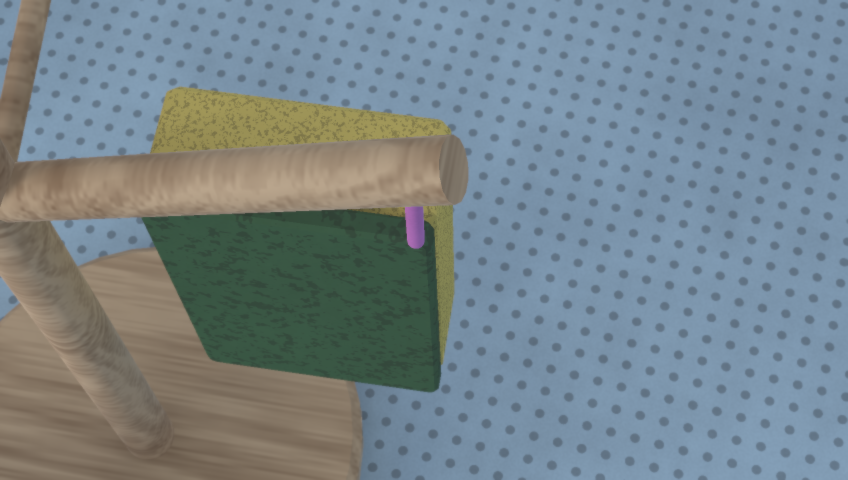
Between the point at column 298, row 49 and the point at column 439, row 122, the one more in the foreground is the point at column 439, row 122.
The z-distance from the camera to the point at column 256, row 271 is 32.4 cm.
The depth of the sponge at column 307, row 263 is 31.5 cm.
In camera coordinates, the point at column 148, row 269 has a depth of 50.7 cm.
distance from the sponge at column 307, row 263 to the point at column 413, row 32 is roughly 26.2 cm
Between the point at column 413, row 32 and the point at column 98, row 420, the one closer to the camera is the point at column 98, row 420.
The point at column 19, row 436 sits 48.2 cm from the camera.
The real-world distance between the point at column 98, row 420 and the point at column 298, row 49 is approximately 16.6 cm.
